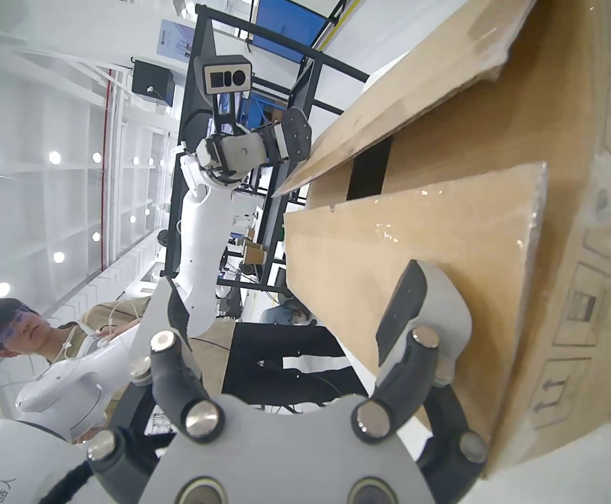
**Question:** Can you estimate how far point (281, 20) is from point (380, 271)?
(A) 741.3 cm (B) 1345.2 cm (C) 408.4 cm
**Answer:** C

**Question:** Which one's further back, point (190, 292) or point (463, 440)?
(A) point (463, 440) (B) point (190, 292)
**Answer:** B

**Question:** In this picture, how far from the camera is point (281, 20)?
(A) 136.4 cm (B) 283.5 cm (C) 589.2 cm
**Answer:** B

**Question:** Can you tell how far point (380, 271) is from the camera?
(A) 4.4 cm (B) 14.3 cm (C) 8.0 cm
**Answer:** B

